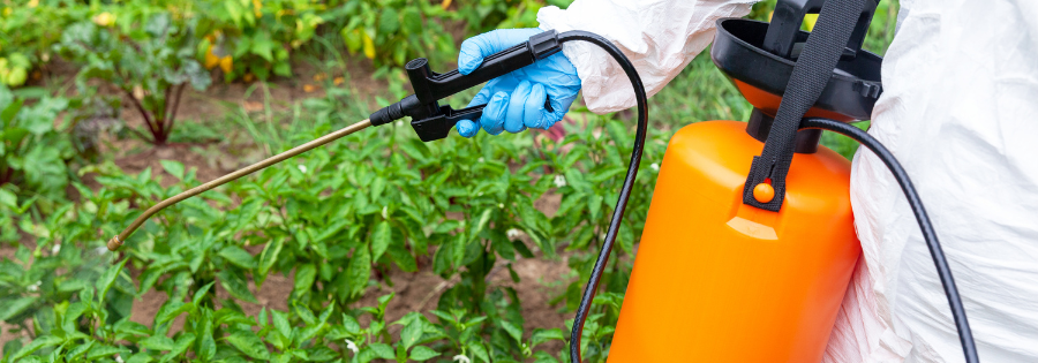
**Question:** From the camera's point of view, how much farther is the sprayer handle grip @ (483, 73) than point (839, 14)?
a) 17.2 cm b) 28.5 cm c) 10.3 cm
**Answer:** a

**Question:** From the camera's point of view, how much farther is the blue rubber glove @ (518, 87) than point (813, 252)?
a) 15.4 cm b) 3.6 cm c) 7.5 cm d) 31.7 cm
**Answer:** a

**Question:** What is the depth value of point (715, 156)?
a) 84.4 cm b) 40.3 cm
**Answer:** a

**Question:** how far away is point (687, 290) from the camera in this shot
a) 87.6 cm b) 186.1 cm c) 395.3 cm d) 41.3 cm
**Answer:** a

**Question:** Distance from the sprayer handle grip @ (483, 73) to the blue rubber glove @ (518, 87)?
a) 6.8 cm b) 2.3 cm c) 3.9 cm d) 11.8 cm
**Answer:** a

